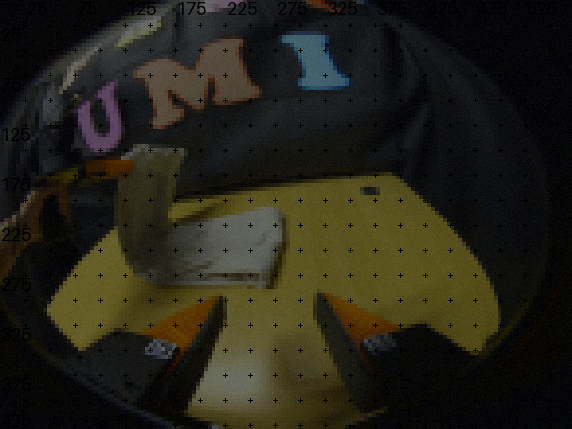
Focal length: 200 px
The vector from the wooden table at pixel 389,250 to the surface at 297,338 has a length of 0.237 metres.
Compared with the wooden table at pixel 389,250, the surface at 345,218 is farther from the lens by 0.113 metres.
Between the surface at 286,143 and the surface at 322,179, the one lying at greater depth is the surface at 322,179.
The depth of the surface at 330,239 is 0.376 metres.
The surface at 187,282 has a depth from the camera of 0.305 metres.
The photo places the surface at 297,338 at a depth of 0.204 metres.
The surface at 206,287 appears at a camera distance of 0.303 metres.
